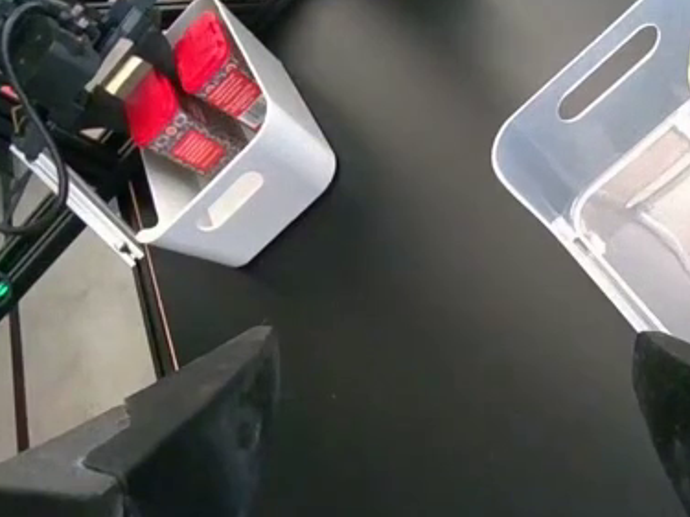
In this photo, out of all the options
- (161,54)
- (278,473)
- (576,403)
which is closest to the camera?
(576,403)

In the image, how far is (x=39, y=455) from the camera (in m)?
0.07

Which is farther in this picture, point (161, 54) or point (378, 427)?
point (161, 54)

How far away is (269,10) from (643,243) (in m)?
0.41

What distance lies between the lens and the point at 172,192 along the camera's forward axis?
49.4 centimetres

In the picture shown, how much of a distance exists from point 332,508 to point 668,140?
28.1cm

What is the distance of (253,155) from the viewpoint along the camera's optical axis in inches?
15.33

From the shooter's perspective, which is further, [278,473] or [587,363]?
[278,473]

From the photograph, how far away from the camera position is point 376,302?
1.263 ft

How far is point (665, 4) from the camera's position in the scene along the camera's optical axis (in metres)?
0.24

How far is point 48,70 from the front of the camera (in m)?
0.41

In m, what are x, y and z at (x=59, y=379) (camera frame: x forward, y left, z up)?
(2.312, 1.049, -0.449)

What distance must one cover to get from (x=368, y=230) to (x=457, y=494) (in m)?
0.18

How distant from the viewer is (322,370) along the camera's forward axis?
394 mm

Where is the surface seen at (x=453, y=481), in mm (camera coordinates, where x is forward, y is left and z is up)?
(314, -58, -119)

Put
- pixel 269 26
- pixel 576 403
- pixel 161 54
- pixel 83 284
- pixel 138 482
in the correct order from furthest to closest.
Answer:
pixel 83 284 > pixel 269 26 > pixel 161 54 > pixel 576 403 > pixel 138 482

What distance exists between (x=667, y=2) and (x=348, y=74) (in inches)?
10.70

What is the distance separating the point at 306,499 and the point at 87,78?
0.32 m

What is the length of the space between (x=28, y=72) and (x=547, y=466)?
0.40 metres

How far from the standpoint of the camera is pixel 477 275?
345mm

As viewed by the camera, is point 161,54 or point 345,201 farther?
point 161,54

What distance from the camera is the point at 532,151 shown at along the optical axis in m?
0.28

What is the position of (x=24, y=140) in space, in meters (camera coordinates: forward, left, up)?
(0.488, 0.249, 0.092)
